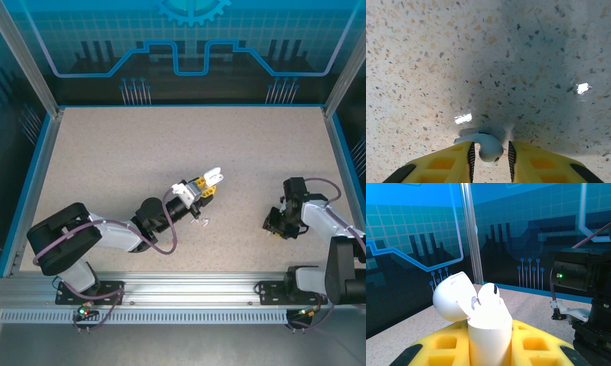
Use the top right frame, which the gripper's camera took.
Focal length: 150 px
1. For my depth test, please say which of the table at (423, 57) and the spot at pixel (519, 16) is the farther object.
The table at (423, 57).
2. What's the straight distance from the table at (423, 57) over to the spot at pixel (562, 75)?
7.4 centimetres.
3. Which is nearer to us in this shot, the spot at pixel (462, 21) or the spot at pixel (376, 148)?
The spot at pixel (462, 21).
